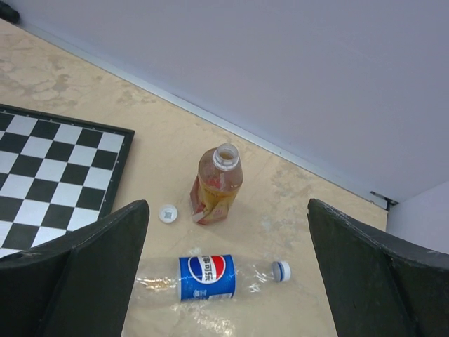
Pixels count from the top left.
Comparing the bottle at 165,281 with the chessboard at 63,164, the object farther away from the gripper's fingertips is the chessboard.
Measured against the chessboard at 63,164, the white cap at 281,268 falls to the right in the image.
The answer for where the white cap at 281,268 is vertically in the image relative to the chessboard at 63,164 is down.
